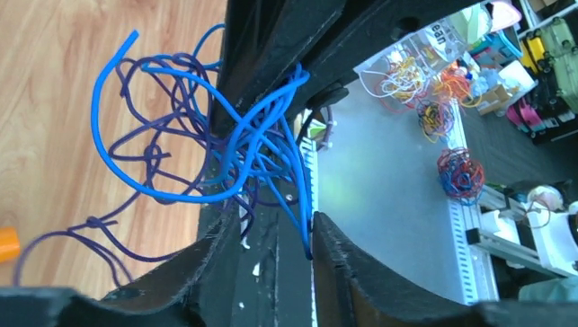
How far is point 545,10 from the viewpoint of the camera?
391.4 cm

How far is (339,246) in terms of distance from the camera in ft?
0.34

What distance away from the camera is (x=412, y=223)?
65.3 cm

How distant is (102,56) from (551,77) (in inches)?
171.56

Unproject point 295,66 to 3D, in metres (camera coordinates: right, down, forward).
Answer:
(0.002, -0.034, 0.138)

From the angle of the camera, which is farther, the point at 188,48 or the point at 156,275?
the point at 188,48

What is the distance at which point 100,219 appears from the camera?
35.1 centimetres

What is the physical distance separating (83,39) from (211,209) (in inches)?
8.91

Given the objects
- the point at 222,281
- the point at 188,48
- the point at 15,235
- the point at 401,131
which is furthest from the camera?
the point at 401,131

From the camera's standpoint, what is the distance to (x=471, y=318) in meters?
0.03

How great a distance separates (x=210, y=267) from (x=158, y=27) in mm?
455

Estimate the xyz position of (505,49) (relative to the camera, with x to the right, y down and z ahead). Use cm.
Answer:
(199.3, -104.6, 363.2)

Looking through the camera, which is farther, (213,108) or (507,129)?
(507,129)

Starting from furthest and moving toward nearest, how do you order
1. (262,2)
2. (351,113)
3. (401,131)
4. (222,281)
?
(401,131)
(351,113)
(262,2)
(222,281)

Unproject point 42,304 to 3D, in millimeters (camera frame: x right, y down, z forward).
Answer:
(-21, 12, 32)

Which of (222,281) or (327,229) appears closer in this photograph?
(222,281)

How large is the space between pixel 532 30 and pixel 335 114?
4.19 meters

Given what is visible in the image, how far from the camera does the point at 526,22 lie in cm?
399.1

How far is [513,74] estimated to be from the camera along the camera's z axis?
11.475ft

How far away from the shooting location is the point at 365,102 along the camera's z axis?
2.282 ft

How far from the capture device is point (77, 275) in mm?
323

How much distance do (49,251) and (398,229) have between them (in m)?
0.49

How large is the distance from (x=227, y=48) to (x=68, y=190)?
0.866ft
